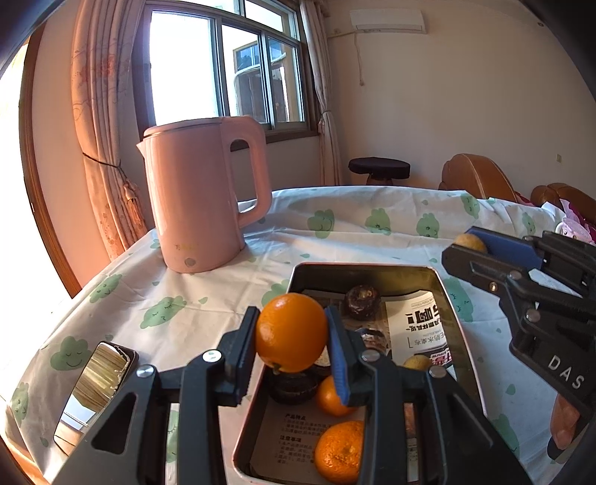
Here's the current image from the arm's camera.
Q1. I'd like to know the width of the orange at (290, 332). Measure in cm. Reply in plain English.
A1. Around 3.3 centimetres across.

Q2. how far away is the orange at (290, 332) from the pink kettle at (199, 221)
Measure in cm. Reply in plain English.
A2. Roughly 24.7 centimetres in a straight line.

